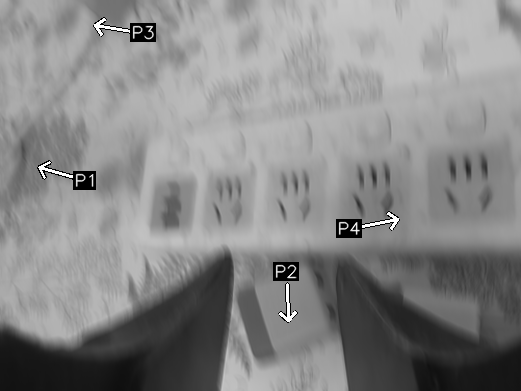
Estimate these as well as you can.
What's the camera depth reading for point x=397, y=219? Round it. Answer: Roughly 18 cm.
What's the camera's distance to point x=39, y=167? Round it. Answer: I'd say 40 cm.
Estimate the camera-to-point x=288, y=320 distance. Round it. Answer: The depth is 20 cm.
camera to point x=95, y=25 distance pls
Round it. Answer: About 40 cm from the camera.
